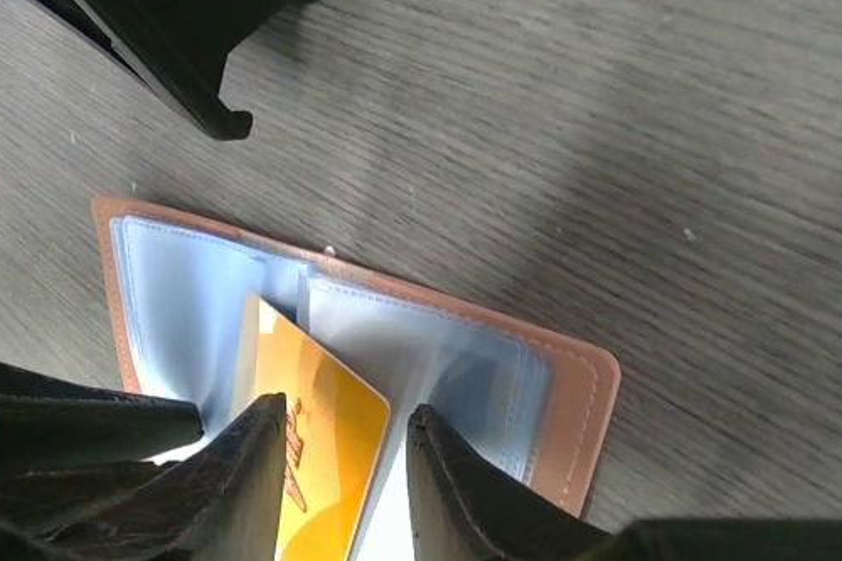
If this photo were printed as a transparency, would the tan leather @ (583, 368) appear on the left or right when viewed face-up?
right

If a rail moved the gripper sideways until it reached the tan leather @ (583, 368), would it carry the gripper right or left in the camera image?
right

